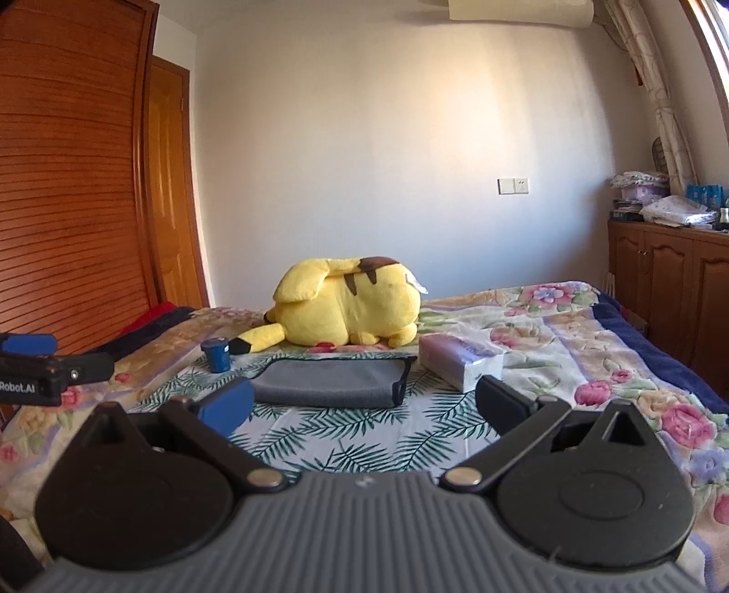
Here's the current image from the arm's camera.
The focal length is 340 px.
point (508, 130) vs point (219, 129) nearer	Point (508, 130)
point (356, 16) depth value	5 ft
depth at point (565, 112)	5 ft
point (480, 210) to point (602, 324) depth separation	3 ft
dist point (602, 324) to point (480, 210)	4 ft
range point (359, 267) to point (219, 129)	6 ft
